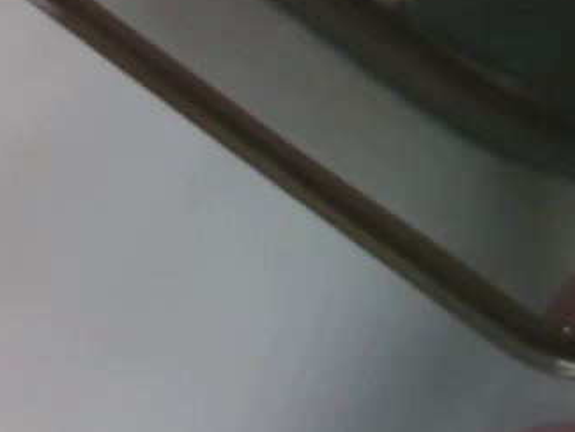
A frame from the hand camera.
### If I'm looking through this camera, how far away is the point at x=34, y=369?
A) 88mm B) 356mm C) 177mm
B) 356mm

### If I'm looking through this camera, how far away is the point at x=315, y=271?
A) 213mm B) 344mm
B) 344mm

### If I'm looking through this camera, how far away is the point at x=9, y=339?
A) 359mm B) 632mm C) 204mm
A) 359mm

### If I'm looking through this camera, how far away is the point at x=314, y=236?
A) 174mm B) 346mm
B) 346mm

